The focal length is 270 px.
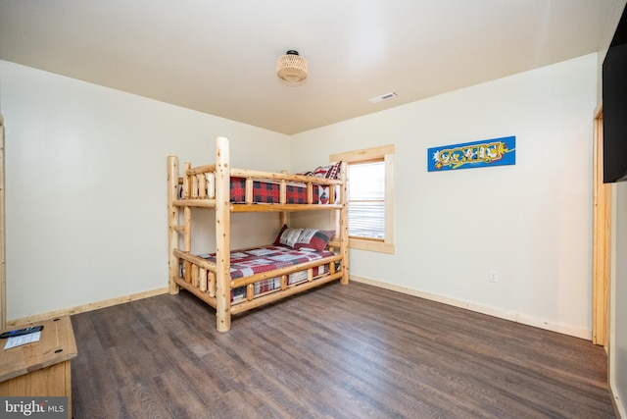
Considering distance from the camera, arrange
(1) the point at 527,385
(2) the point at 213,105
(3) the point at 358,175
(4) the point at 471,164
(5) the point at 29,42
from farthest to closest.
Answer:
1. (3) the point at 358,175
2. (2) the point at 213,105
3. (4) the point at 471,164
4. (5) the point at 29,42
5. (1) the point at 527,385

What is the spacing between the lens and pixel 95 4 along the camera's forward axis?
1.75 metres

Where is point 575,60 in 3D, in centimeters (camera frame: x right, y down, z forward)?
(232, -132, 236)

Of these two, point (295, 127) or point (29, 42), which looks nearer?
point (29, 42)

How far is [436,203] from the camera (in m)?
3.23

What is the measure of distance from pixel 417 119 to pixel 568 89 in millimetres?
1381

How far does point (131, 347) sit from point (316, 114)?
339 cm

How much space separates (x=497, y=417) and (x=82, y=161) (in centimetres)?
413

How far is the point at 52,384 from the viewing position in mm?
1350

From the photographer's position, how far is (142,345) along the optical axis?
7.28 feet

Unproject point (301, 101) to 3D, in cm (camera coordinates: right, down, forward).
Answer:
(-16, -136, 337)

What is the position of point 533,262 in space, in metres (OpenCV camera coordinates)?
(2.14, 0.51, 2.59)

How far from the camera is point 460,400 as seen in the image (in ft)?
5.28

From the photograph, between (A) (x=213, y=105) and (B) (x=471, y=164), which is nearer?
(B) (x=471, y=164)

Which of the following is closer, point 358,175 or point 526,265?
point 526,265

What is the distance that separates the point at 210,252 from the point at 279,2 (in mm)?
3151

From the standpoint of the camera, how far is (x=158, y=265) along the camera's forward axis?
3422mm

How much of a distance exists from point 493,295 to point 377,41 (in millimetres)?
2734

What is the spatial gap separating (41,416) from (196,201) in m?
1.93

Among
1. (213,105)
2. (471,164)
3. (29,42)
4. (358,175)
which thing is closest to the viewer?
(29,42)

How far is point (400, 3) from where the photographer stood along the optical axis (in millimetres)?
1726

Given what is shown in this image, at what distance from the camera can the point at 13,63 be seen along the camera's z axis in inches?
98.3

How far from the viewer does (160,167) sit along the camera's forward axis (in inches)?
134
